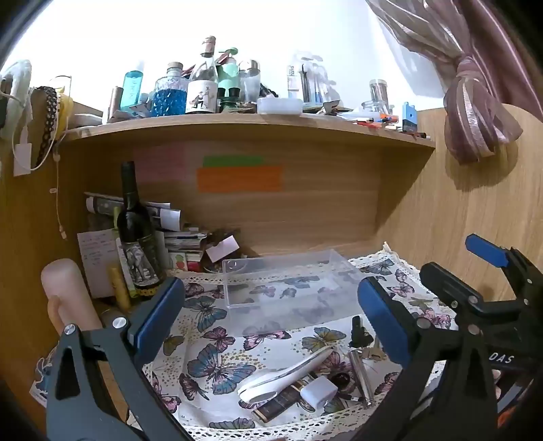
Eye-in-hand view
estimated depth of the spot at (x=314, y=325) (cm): 33
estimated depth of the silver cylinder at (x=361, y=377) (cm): 20
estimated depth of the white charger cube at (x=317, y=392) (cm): 17
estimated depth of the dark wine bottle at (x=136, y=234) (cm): 30
